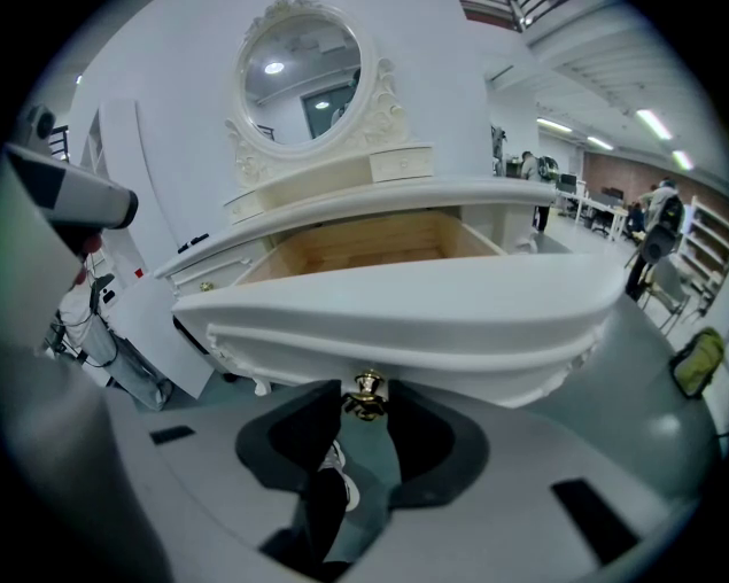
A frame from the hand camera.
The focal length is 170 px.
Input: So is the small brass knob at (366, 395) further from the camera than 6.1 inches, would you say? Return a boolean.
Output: False
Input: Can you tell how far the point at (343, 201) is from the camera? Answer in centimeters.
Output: About 20.5 centimeters
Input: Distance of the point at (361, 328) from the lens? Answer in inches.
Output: About 3.3 inches
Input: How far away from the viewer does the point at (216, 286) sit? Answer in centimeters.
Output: About 33.9 centimeters
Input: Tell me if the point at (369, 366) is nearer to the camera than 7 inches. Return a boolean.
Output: True
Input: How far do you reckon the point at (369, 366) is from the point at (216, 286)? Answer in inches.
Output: About 17.0 inches
